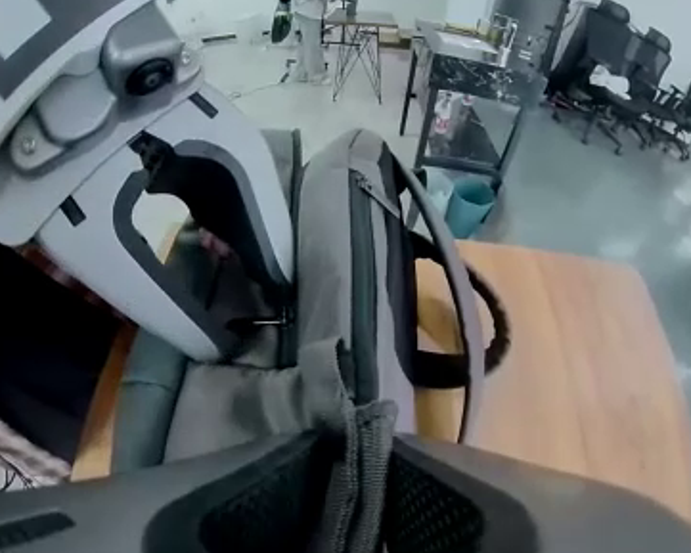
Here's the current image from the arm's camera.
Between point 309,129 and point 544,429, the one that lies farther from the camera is point 309,129.
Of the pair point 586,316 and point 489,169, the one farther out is point 489,169.
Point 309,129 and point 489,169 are 59.2 inches apart.
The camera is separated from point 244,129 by 5.0 inches.
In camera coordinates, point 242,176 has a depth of 5.1 inches.
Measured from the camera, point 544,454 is 11.7 inches away.
